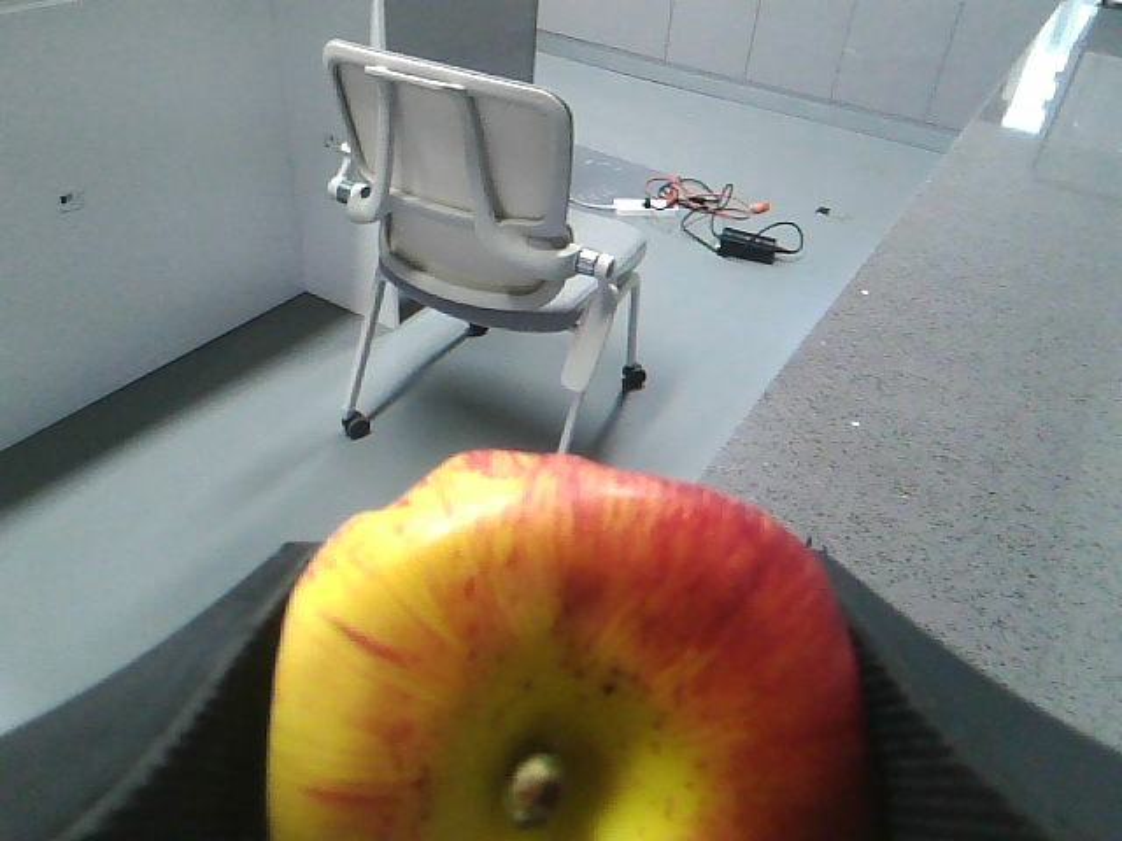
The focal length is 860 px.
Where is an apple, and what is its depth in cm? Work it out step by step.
Location: (551, 647)
Edges: (281, 645), (851, 645)
Size in the image = 851 − 281 = 570 px
Actual size ≈ 6.0 cm
Distance = focal length × actual size / size in the image = 860 × 6.0 / 570 = 9.1 cm
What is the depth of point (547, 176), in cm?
133.7
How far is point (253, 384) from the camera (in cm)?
202.6
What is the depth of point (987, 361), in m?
0.767
